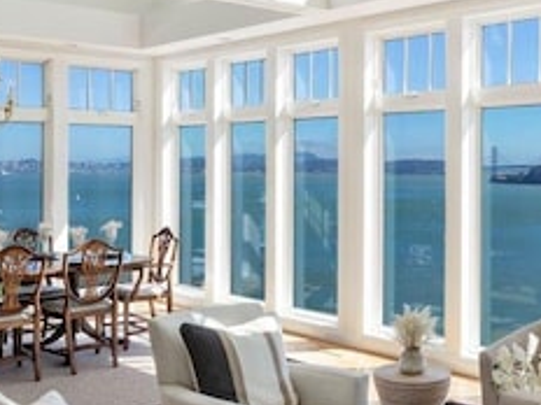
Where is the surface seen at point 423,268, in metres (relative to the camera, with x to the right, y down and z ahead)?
(1.29, 0.55, 6.48)

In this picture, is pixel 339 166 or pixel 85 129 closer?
pixel 339 166

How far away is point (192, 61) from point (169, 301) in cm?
278

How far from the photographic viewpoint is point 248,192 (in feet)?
27.4

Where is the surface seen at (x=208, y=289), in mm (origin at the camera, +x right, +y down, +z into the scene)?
(-652, 952, 8777)

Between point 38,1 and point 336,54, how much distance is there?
311 cm

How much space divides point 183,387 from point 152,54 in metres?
6.16

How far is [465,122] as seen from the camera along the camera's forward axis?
5.89m

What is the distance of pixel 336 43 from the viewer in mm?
7020

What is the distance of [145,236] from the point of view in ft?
31.1

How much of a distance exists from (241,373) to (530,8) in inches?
137

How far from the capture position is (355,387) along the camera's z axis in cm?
363

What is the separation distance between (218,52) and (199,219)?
6.30ft

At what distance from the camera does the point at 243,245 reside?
8.45 meters

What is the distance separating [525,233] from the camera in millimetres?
5655

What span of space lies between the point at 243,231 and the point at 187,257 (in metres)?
1.10

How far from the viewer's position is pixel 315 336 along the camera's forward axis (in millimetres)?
7195

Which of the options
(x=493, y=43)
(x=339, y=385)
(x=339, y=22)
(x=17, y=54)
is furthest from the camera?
(x=17, y=54)

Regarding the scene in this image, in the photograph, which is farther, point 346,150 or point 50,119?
point 50,119

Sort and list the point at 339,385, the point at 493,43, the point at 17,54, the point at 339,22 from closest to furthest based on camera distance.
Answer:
1. the point at 339,385
2. the point at 493,43
3. the point at 339,22
4. the point at 17,54

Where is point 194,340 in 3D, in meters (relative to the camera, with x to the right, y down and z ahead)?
(-0.33, 0.62, 3.58)

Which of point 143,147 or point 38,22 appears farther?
point 143,147

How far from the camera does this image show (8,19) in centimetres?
773
